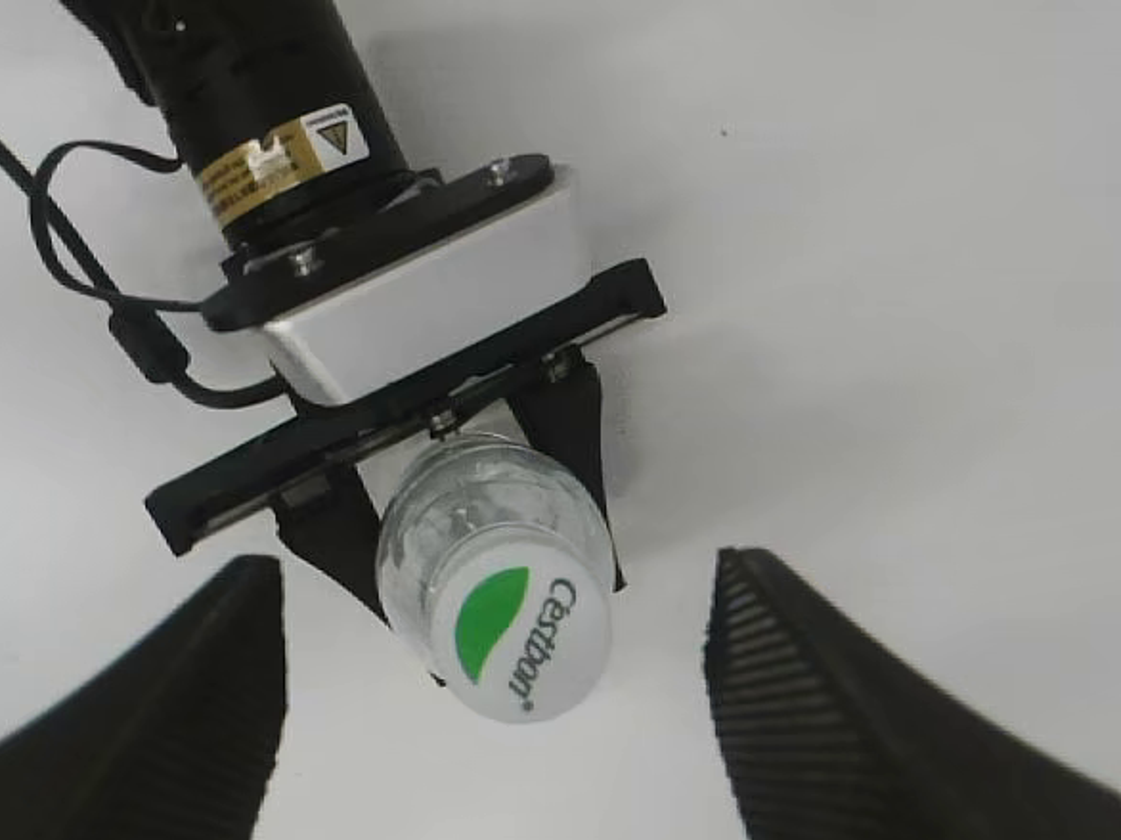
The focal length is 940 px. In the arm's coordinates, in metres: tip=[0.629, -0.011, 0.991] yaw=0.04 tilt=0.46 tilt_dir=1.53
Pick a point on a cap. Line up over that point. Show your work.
Cap: at (525, 643)
Where the gripper would land: (493, 585)
Gap right in the image ~ 0.006 m
Gap up in the image ~ -0.009 m
Image right, in the arm's axes = (cos(yaw), sin(yaw)) = (cos(0.04), sin(0.04)) = (0.999, 0.040)
Image up, in the arm's axes = (-sin(yaw), cos(yaw)) = (-0.040, 0.999)
Move = gap right * image right + gap up * image up = 0.006 * (0.999, 0.040) + (-0.009) * (-0.040, 0.999) = (0.006, -0.009) m
Goal = tip + move = (0.629, -0.011) + (0.006, -0.009) = (0.635, -0.020) m
Distance to move = sqrt(0.006**2 + (-0.009)**2) = 0.011 m
Lined up already (within 0.02 m)? 0.011 < 0.02, so yes
